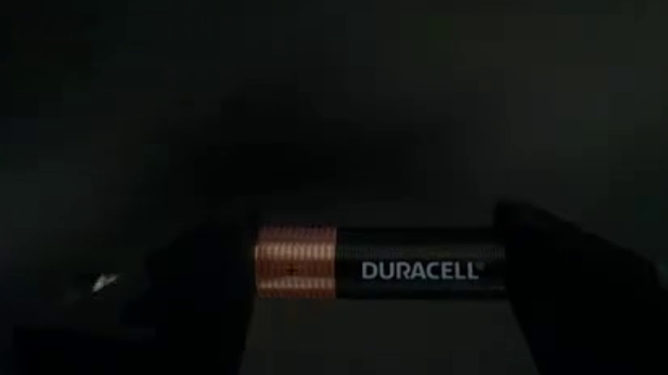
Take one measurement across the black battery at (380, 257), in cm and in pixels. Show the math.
Actual size ≈ 1.4 cm
Opposite edges: (380, 227), (380, 298)
Size in the image = 298 - 227 = 71 px
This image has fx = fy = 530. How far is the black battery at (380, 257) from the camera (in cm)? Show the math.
Depth = focal length × actual size / size in the image = 530 × 1.4 / 71 = 10.5 cm
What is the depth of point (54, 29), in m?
0.162
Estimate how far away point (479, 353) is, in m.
0.183
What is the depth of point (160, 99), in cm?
16.6
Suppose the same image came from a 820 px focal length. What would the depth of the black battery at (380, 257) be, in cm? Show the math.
Depth = focal length × actual size / size in the image = 820 × 1.4 / 71 = 16.2 cm
